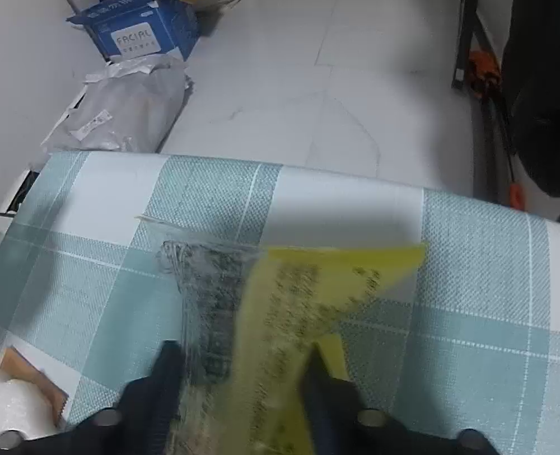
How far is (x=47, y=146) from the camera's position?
742 mm

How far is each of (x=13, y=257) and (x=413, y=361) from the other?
10.06 inches

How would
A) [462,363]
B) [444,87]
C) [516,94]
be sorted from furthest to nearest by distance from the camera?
[444,87], [516,94], [462,363]

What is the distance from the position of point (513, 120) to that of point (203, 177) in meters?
0.392

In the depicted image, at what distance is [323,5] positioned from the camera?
1153mm

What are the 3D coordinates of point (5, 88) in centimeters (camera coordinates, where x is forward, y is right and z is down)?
(68.1, -74.2, -41.9)

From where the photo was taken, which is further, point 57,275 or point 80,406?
point 57,275

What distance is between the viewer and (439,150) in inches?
27.95

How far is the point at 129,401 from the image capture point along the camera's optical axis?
0.243 ft

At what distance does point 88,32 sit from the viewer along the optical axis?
0.911m

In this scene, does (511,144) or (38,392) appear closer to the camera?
(38,392)

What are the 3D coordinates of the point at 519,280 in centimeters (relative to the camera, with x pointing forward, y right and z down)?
(13.2, 11.3, 2.1)

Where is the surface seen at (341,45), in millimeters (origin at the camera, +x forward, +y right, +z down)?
(974, 205, -576)

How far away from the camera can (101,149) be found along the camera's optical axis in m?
0.712

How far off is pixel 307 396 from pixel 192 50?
1275mm

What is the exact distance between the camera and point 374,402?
0.396ft

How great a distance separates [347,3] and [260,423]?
1448 mm

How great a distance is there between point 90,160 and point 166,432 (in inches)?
8.18

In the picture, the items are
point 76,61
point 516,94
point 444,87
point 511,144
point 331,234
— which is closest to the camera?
point 331,234

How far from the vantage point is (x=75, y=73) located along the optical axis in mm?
914

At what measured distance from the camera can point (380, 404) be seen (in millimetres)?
120

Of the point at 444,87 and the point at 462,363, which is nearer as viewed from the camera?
the point at 462,363

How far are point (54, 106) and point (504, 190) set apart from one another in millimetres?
1227
